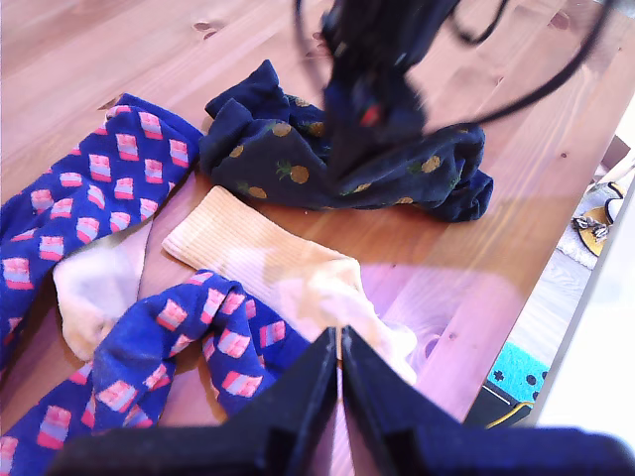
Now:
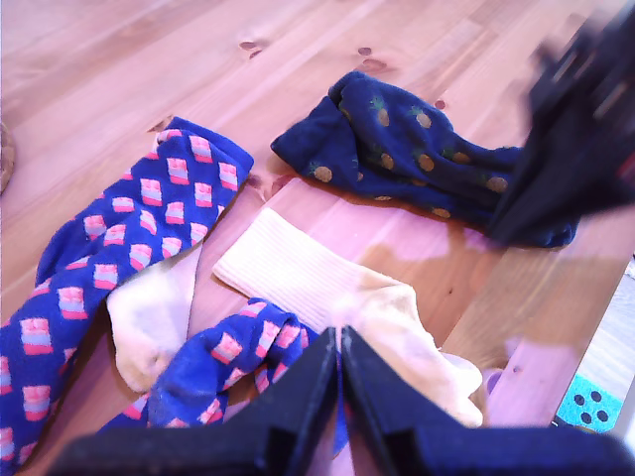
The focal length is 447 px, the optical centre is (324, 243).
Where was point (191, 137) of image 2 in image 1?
[141, 113]
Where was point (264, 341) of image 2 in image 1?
[209, 308]
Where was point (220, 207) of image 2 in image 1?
[171, 184]
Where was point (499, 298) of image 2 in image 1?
[439, 271]
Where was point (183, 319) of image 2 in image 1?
[131, 292]
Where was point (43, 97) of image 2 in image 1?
out of view
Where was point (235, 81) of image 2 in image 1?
[189, 61]
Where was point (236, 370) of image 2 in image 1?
[182, 336]
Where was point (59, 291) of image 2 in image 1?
[3, 261]
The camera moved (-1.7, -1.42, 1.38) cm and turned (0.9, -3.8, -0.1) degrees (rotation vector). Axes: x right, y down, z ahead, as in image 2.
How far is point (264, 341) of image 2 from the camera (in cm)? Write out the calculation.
Same point in image 1: (209, 308)
Lens distortion: small
Corrected for the turn = (209, 308) rotated by (-0.9, 3.8, 0.1) degrees = (240, 314)
Shift in y = 314 - 341 = -27 px
Pixels from centre = 314 - 243 = 71 px
Depth = (focal length * move down - pixels from centre * move ahead) / shift = (447 * (-1.42) - 71 * 1.38) / (-27) = (-634.74 - 97.98) / (-27) = -732.72 / (-27) = 27.1 cm
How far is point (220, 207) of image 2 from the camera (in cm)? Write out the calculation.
Same point in image 1: (171, 184)
Lens distortion: small
Corrected for the turn = (171, 184) rotated by (-0.9, 3.8, 0.1) degrees = (204, 192)
Shift in x = 204 - 220 = -16 px
Pixels from centre = 204 - 324 = -120 px
Depth = (focal length * move right - pixels from centre * move ahead) / shift = (447 * (-1.7) - (-120) * 1.38) / (-16) = (-759.9 - (-165.6)) / (-16) = -594.3 / (-16) = 37.1 cm
